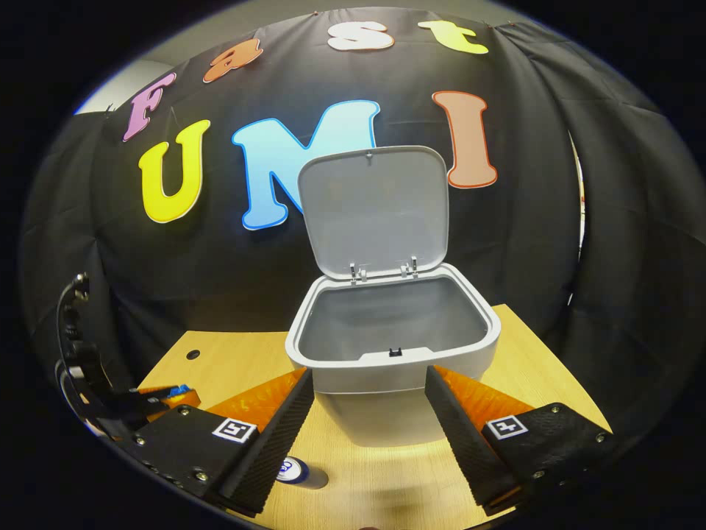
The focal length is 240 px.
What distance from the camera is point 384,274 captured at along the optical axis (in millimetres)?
318

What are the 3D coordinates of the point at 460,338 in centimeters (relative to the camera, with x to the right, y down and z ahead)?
(13.5, 10.5, 26.2)

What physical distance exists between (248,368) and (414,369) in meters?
0.464

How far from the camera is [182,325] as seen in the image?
58.8 cm

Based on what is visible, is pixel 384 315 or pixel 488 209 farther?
pixel 488 209

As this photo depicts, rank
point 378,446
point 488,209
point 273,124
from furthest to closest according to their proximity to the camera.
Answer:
point 488,209, point 273,124, point 378,446

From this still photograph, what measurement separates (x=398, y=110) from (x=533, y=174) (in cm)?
37.6

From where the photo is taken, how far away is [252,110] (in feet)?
1.309

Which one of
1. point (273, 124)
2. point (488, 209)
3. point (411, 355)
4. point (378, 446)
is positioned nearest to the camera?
point (411, 355)

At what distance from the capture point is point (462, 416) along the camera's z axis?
7.5cm

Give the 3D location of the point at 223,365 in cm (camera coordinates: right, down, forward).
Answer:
(-32.8, 27.8, 46.8)

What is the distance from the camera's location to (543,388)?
265 mm

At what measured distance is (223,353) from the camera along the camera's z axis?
51.1cm

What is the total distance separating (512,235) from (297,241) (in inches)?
20.55

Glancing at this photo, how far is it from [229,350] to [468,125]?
0.861 meters

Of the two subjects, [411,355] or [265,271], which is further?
[265,271]

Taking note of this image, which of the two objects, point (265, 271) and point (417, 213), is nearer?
point (417, 213)

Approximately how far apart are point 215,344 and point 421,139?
77.7cm

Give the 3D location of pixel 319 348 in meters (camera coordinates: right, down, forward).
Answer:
(-0.042, 0.115, 0.268)

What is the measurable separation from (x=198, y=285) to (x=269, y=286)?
224mm

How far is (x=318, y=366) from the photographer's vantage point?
0.165 metres

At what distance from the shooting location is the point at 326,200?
276 millimetres

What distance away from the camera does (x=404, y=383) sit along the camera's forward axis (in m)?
0.166
